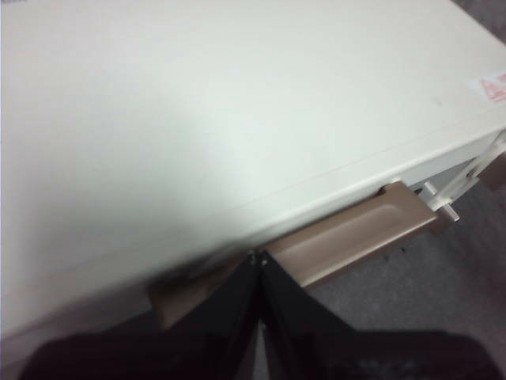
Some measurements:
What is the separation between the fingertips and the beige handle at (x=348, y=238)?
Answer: 56 mm
